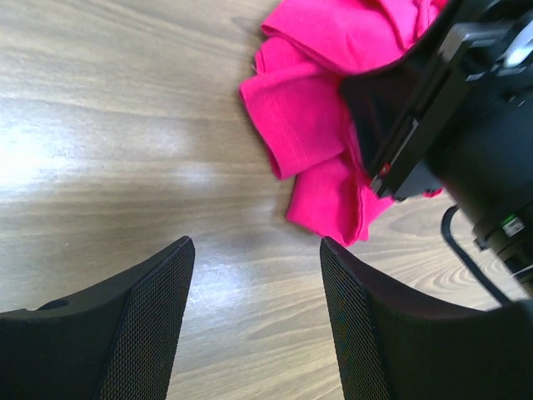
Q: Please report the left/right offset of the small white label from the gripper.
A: right 9.3 cm
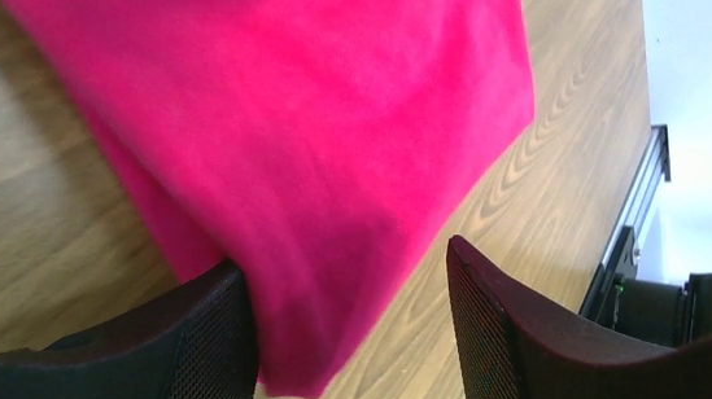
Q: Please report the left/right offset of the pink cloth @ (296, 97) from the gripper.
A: left 1.9 cm
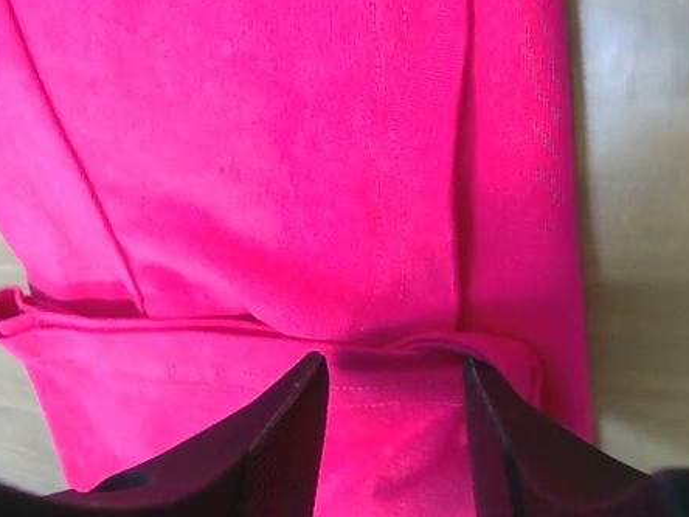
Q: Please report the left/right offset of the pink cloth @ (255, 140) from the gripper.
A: left 3.7 cm
